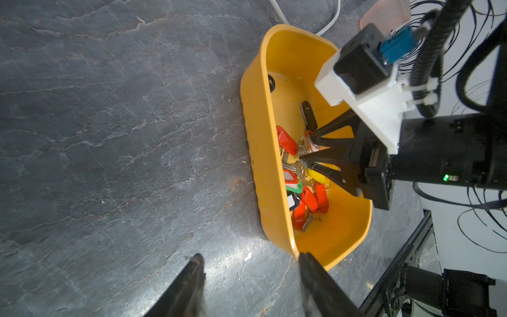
Prompt: What forward distance along the gripper's axis separates the fingertips from the keys located at 301,191, in mm? A rough figure will do.
Response: 144 mm

Prompt: The keys located at 301,191 - right of the hand or not?
Response: Yes

